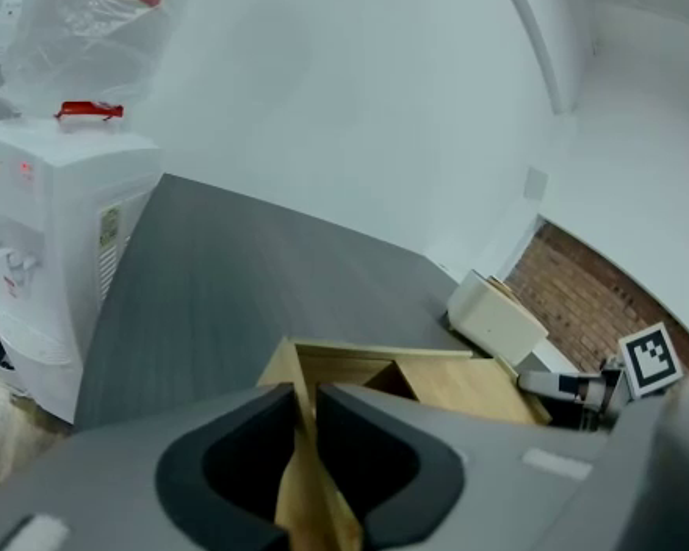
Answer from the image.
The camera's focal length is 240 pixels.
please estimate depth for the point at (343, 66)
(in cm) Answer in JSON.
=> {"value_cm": 52.0}
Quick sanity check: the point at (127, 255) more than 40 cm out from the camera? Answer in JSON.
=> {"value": false}
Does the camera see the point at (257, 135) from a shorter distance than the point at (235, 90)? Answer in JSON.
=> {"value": false}
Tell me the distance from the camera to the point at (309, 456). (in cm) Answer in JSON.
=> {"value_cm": 9.4}
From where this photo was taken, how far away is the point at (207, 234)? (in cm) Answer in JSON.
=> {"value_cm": 33.6}
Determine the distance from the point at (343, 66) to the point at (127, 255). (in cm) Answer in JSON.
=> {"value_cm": 67.9}
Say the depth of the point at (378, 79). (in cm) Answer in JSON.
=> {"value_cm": 58.4}
